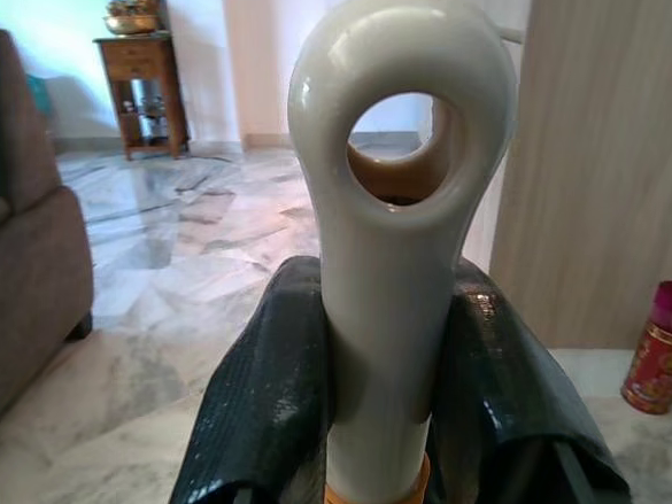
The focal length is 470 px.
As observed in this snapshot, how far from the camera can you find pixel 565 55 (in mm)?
881

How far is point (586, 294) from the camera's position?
43.72 inches

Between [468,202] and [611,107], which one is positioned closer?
[468,202]

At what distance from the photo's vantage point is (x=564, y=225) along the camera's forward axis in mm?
1028

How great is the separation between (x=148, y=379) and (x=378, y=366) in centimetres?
119.9

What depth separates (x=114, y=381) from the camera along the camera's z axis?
1.133 metres

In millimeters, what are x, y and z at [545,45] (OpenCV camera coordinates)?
(400, -396, 876)

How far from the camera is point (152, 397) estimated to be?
1085 mm

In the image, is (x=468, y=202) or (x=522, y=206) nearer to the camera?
(x=468, y=202)

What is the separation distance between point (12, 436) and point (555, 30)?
1.380m

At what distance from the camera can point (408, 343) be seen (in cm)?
6.9

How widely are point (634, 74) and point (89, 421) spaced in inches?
52.88

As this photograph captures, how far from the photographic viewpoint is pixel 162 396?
1.087 meters

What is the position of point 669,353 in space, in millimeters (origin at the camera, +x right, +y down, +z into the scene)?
(677, 206, 931)

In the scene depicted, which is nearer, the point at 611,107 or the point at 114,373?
the point at 611,107

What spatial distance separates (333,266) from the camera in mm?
66

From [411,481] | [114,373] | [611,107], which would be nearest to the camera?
[411,481]

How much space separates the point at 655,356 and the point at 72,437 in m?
1.235

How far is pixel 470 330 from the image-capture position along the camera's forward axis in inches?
2.75

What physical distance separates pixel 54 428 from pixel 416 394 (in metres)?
1.181

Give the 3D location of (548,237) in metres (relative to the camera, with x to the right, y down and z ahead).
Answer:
(0.482, -0.034, 1.044)

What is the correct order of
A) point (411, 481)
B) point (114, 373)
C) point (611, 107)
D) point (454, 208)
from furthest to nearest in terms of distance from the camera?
point (114, 373), point (611, 107), point (411, 481), point (454, 208)

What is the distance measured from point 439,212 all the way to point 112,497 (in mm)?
1036
